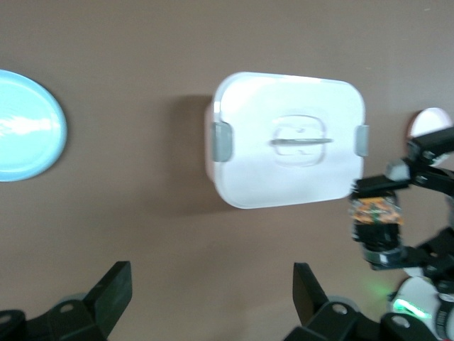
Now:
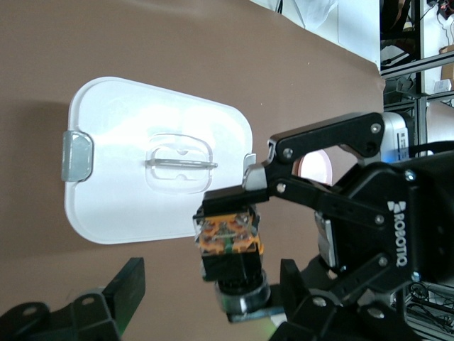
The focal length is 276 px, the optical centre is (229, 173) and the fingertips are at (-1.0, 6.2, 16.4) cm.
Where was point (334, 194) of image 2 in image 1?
out of view
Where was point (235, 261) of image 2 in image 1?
[380, 229]
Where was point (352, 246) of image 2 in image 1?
out of view
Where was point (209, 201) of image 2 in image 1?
[362, 188]
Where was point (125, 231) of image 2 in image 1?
[258, 199]
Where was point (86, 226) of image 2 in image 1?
[232, 195]
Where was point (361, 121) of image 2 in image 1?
out of view
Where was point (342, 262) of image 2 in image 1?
out of view
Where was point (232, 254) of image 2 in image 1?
[380, 224]
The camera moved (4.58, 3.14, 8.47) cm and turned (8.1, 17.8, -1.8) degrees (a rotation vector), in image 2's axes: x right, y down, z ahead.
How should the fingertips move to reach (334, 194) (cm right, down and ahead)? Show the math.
Match in image 1: out of view, so can't triangulate
Estimated depth ≈ 15.3 cm
Right of the camera = (x - centre x) * depth / focal length = (334 - 229) * 15.3 / 276 = 5.8 cm
Down from the camera = (y - centre y) * depth / focal length = (194 - 173) * 15.3 / 276 = 1.2 cm
Offset = (right, down, depth) - fingertips = (5.8, 1.2, 15.3) - (-1.0, 6.2, 16.4) = (6.8, -5.0, -1.1) cm
Would closing now pinch that exact spot? no
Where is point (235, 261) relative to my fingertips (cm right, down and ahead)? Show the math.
Match in image 1: (380, 229)
Lens distortion: small
Without the rotation = (380, 229) rotated by (-8.1, -17.8, 1.8) degrees = (283, 266)
Shift in x = 283 - 235 = 48 px
Pixels from centre = 283 - 229 = 54 px
Depth = (focal length * move right - pixels from centre * move ahead) / shift = (276 * 4.58 - 54 * 8.47) / 48 = (1264.08 - 457.38) / 48 = 806.7 / 48 = 16.8 cm
Right of the camera = (x - centre x) * depth / focal length = (235 - 229) * 16.8 / 276 = 0.4 cm
Down from the camera = (y - centre y) * depth / focal length = (261 - 173) * 16.8 / 276 = 5.4 cm
Offset = (right, down, depth) - fingertips = (0.4, 5.4, 16.8) - (-1.0, 6.2, 16.4) = (1.4, -0.8, 0.4) cm
Would closing now pinch that exact spot? yes
